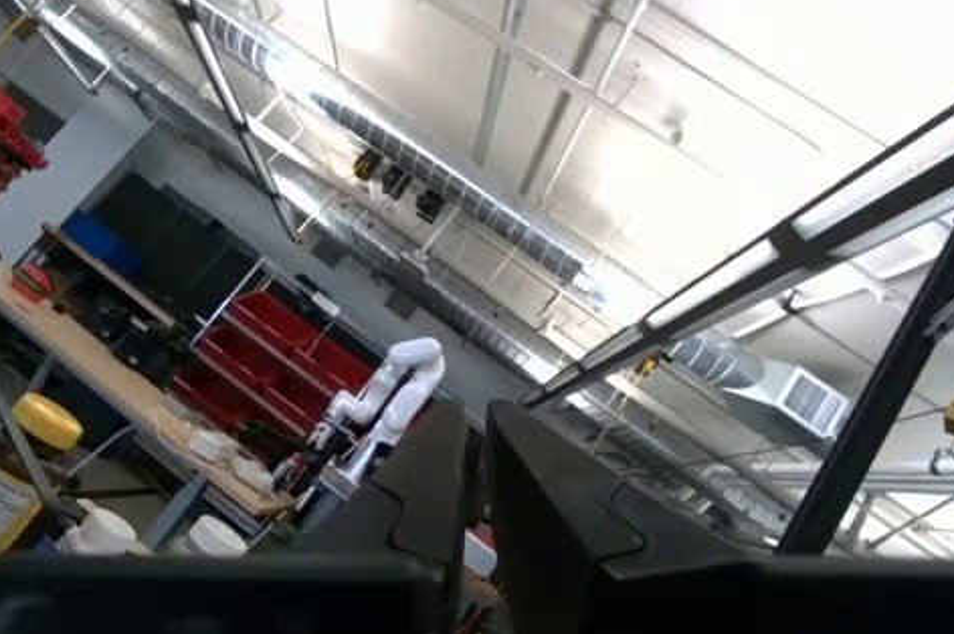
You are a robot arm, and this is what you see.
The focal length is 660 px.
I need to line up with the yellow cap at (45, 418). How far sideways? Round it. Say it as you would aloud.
Left eleven inches
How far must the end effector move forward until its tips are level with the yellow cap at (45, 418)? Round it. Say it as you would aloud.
Twelve inches
